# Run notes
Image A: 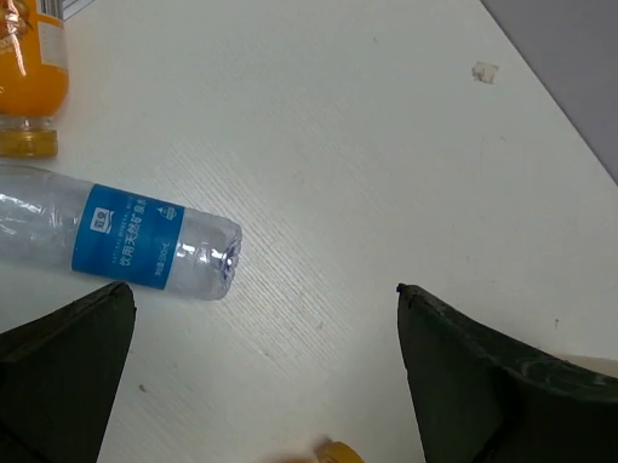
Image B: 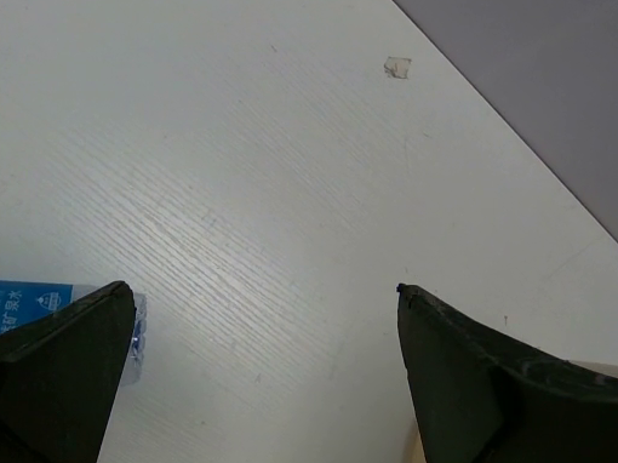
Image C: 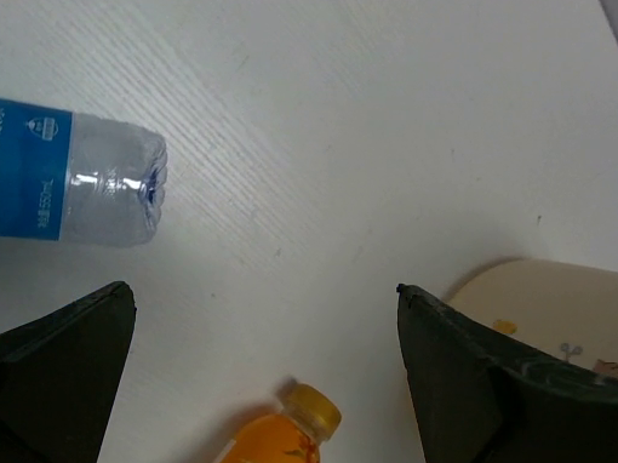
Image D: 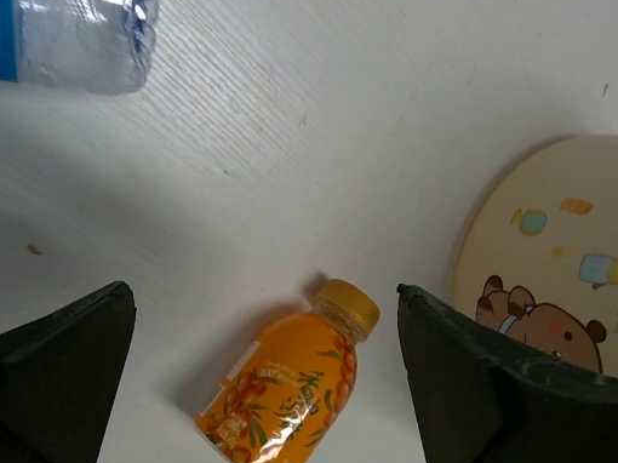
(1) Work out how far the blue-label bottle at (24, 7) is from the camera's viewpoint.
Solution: 6 inches
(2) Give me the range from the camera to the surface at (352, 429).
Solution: 14 inches
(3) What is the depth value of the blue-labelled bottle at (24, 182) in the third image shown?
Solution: 8 inches
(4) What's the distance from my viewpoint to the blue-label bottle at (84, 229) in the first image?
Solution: 12 inches
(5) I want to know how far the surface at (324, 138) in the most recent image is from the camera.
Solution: 11 inches
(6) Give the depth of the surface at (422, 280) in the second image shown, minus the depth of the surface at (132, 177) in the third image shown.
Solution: 9 inches
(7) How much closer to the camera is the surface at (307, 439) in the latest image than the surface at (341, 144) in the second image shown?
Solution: 7 inches
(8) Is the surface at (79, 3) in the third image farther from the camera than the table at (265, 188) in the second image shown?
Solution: no
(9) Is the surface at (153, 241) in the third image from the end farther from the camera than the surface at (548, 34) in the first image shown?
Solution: no
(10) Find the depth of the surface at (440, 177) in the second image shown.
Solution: 18 inches
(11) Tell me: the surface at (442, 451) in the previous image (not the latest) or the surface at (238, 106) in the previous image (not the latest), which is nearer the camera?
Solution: the surface at (442, 451) in the previous image (not the latest)
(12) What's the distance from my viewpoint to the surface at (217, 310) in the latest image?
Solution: 11 inches
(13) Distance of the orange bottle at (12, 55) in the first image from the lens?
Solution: 11 inches
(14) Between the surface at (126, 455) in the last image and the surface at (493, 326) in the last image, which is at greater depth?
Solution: the surface at (493, 326) in the last image
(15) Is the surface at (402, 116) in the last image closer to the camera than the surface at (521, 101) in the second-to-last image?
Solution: yes
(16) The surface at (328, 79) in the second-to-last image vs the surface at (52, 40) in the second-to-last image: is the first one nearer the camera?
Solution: no
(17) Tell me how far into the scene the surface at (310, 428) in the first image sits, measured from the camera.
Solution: 16 inches
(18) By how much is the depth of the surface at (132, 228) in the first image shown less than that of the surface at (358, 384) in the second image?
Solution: 4 inches
